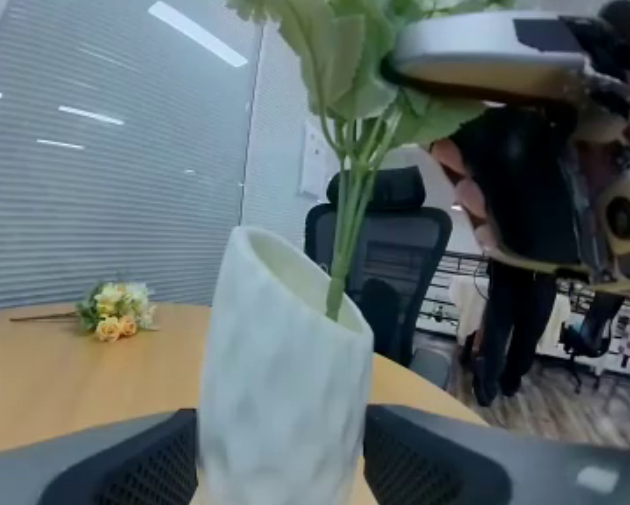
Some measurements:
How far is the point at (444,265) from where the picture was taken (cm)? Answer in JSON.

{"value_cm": 306.0}

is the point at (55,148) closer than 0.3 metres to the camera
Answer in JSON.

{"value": false}

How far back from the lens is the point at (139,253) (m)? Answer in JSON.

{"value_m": 0.810}

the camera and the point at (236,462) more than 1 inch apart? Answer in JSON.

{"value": true}

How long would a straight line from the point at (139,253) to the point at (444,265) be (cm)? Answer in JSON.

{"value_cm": 312.8}

